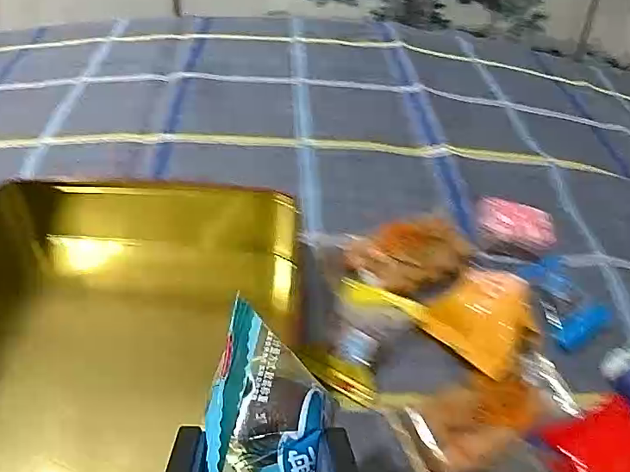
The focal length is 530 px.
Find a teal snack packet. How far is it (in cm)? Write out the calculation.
Position in the image: (269, 414)
Edges: (207, 406), (321, 436)
Size in the image = √((321 - 207)² + (436 - 406)²) = 118 px
Physical size ≈ 2.5 cm
Depth = focal length · physical size / size in the image = 530 · 2.5 / 118 = 11.2 cm
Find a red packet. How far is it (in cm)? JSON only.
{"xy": [609, 453], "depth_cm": 21.8}
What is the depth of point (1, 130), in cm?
40.3
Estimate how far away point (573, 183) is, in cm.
37.9
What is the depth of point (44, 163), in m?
0.369
